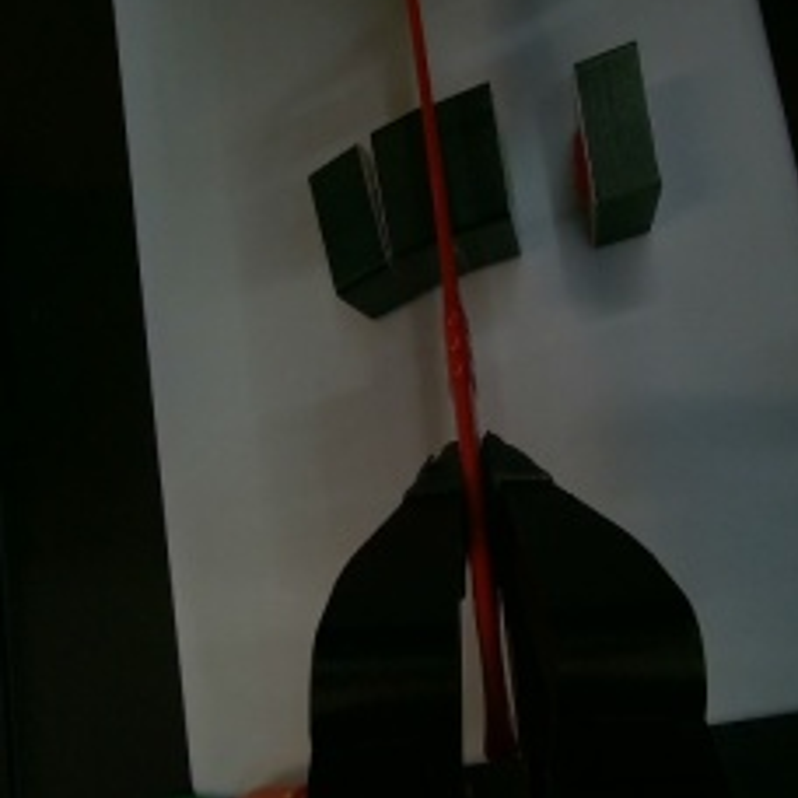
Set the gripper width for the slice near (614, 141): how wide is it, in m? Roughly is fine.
Around 0.02 meters, I'd say.
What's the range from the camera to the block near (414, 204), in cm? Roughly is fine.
I'd say 18 centimeters.
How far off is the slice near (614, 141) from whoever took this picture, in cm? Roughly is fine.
17 centimeters, roughly.
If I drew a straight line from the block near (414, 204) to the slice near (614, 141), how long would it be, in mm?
65 millimeters
